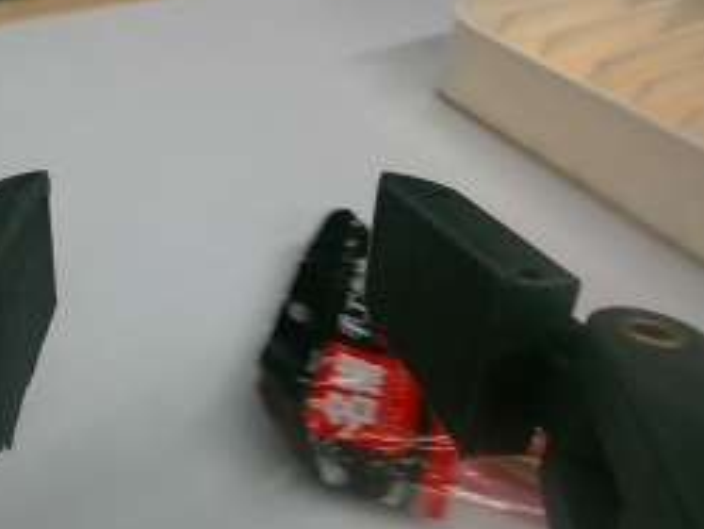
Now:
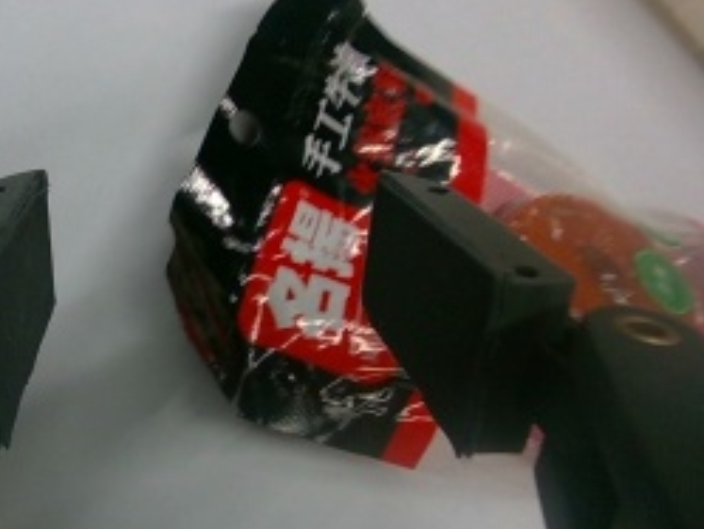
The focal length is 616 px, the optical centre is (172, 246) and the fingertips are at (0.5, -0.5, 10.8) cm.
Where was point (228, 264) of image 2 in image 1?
[296, 391]
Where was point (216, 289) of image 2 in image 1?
[289, 404]
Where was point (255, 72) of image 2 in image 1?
[305, 279]
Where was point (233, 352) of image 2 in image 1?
[305, 442]
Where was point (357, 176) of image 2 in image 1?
[379, 336]
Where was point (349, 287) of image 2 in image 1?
[378, 400]
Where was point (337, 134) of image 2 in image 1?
[362, 312]
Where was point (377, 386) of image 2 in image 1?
[404, 454]
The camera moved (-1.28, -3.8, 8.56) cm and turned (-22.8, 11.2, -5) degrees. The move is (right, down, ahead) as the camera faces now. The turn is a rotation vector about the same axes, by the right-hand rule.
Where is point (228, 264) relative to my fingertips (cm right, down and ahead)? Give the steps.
Match in image 1: (296, 391)
Lens distortion: small
With the camera's turn undone = (296, 391) rotated by (22.8, -11.2, 5) degrees = (170, 146)
Disparity in y = 146 − 264 = -118 px
Pixels from centre = 146 − 246 = -100 px
Depth = (focal length × move down − pixels from centre × move ahead) / disparity = (616 × (-3.8) − (-100) × 8.56) / (-118) = (-2340.8 − (-856)) / (-118) = -1484.8 / (-118) = 12.6 cm
Right of the camera = (x − centre x) × depth / focal length = (228 − 172) × 12.6 / 616 = 1.1 cm
Down from the camera = (y − centre y) × depth / focal length = (264 − 246) × 12.6 / 616 = 0.4 cm
From the fingertips = (right, down, depth) − fingertips = (1.1, 0.4, 12.6) − (0.5, -0.5, 10.8) = (0.6, 0.9, 1.8) cm
Between the fingers? maybe
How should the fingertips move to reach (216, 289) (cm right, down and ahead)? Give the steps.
Match in image 1: (289, 404)
Lens distortion: small
With the camera's turn undone = (289, 404) rotated by (22.8, -11.2, 5) degrees = (162, 158)
Disparity in y = 158 − 289 = -131 px
Pixels from centre = 158 − 246 = -88 px
Depth = (focal length × move down − pixels from centre × move ahead) / disparity = (616 × (-3.8) − (-88) × 8.56) / (-131) = (-2340.8 − (-753.28)) / (-131) = -1587.52 / (-131) = 12.1 cm
Right of the camera = (x − centre x) × depth / focal length = (216 − 172) × 12.1 / 616 = 0.9 cm
Down from the camera = (y − centre y) × depth / focal length = (289 − 246) × 12.1 / 616 = 0.8 cm
From the fingertips = (right, down, depth) − fingertips = (0.9, 0.8, 12.1) − (0.5, -0.5, 10.8) = (0.4, 1.3, 1.3) cm
Between the fingers? maybe
